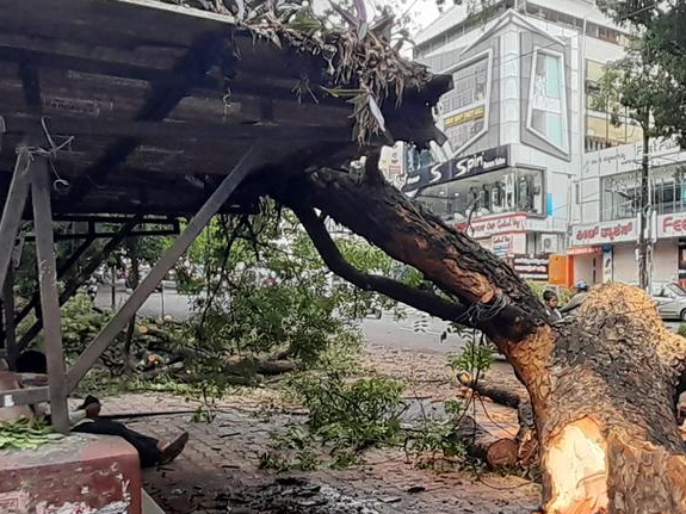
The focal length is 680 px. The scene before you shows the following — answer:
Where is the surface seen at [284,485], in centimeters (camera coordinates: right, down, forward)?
(-48, 194, 571)

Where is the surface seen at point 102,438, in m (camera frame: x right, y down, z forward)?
(-1.00, 0.76, 2.91)

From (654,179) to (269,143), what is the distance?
85.3 feet

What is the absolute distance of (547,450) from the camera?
3571 mm

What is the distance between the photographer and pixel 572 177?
99.2 feet

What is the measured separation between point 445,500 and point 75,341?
6197 mm

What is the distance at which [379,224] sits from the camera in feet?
15.9

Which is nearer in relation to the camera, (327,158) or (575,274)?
(327,158)

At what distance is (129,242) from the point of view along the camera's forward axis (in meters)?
8.79

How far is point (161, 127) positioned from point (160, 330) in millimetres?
9969

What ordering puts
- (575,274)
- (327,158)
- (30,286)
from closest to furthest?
(327,158), (30,286), (575,274)

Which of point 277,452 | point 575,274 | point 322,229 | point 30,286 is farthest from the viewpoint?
point 575,274

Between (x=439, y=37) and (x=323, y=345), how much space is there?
36833mm

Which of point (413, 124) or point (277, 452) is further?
point (277, 452)

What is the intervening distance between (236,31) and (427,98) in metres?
1.15

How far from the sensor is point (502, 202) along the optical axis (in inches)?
1407

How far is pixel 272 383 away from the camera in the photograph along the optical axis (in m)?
10.9

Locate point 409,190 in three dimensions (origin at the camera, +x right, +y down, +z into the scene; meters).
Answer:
(0.58, -0.56, 5.82)

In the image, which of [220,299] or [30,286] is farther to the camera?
[30,286]

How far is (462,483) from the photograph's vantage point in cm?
593

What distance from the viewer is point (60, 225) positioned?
26.8 ft

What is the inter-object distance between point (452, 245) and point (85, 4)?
9.77 feet

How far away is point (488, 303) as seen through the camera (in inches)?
186
